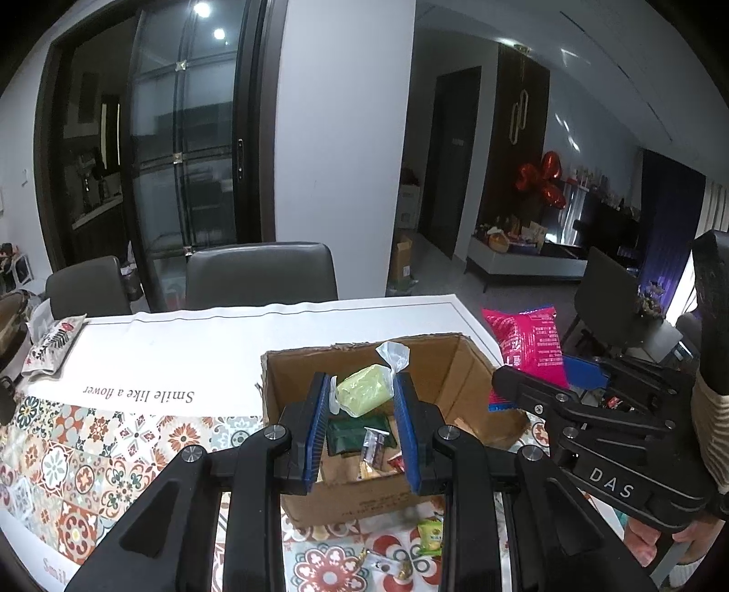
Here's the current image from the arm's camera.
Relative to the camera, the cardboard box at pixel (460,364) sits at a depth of 0.33 m.
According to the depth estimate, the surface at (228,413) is 0.37 m from the camera.
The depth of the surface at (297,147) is 1.07 m.
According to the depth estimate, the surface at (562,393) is 0.10 m from the camera.
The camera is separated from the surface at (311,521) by 0.22 m.
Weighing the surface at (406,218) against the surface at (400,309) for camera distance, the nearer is the surface at (400,309).
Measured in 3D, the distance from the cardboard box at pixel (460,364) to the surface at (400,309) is 0.32 m.
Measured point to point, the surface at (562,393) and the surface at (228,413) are 0.41 m apart.
